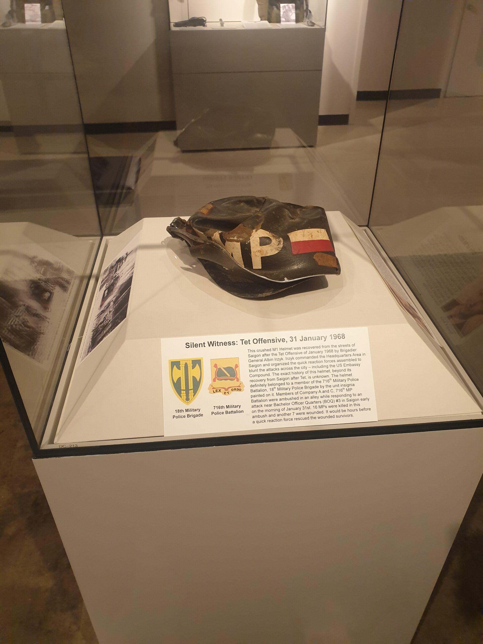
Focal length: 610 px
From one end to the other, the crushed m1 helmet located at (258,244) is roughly 271 millimeters.
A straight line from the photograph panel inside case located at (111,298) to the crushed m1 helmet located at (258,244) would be 258 millimeters long.
